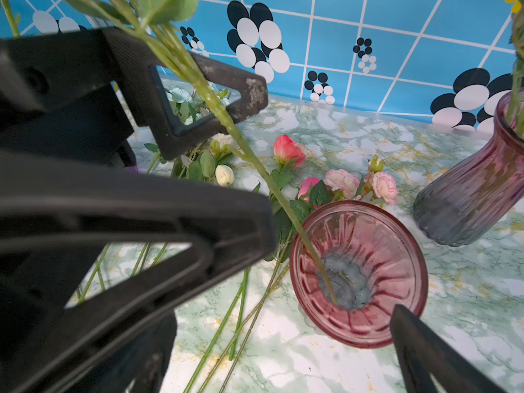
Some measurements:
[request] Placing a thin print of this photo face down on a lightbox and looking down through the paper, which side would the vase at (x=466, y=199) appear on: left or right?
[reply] left
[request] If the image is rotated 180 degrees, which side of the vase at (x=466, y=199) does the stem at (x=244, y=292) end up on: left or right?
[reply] right
